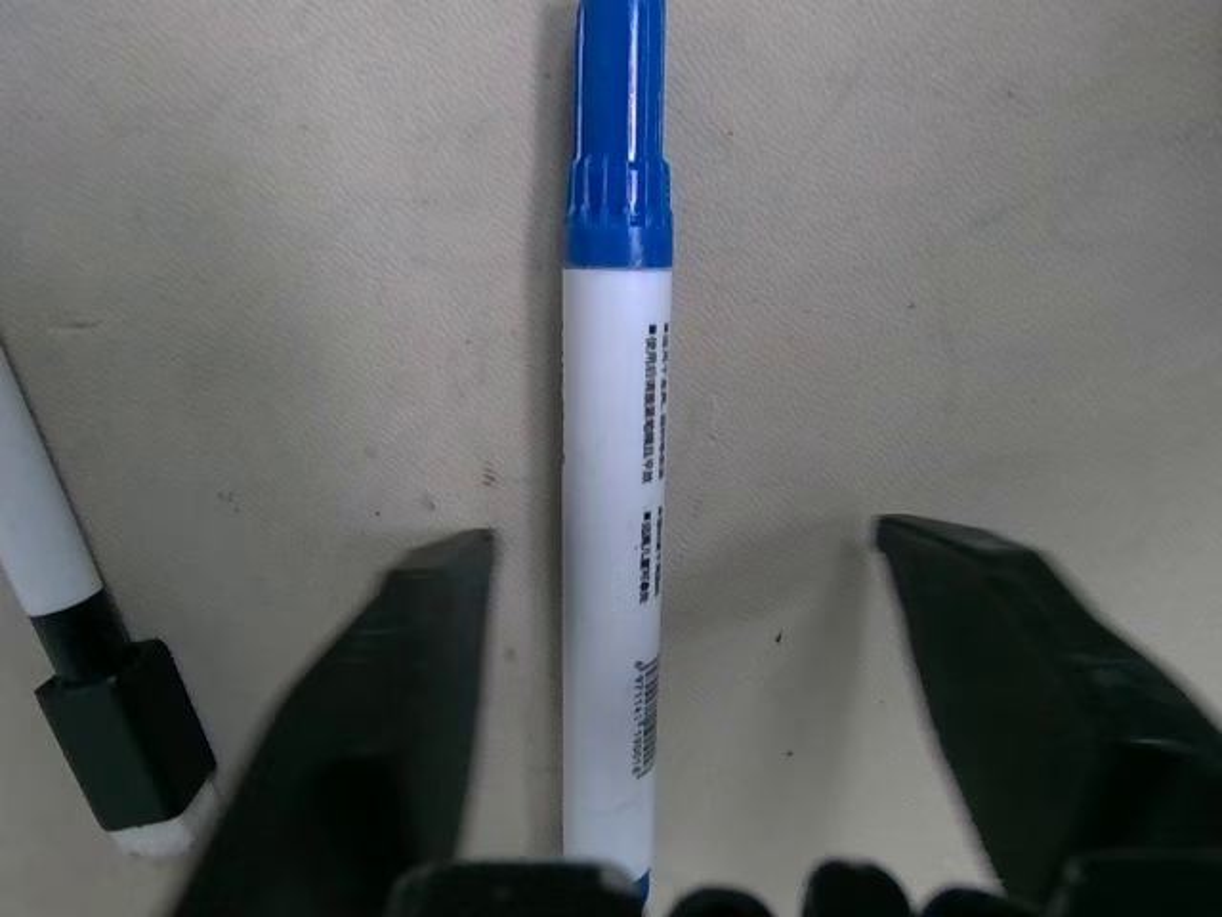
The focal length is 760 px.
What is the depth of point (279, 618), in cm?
10.9
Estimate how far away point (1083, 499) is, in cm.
11.4
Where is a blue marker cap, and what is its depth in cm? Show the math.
Pixel: (617, 228)
Endpoints: (575, 134), (663, 134)
Size in the image = 663 - 575 = 88 px
Actual size ≈ 1.0 cm
Depth = focal length * actual size / size in the image = 760 * 1.0 / 88 = 8.6 cm
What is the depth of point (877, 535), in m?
0.11
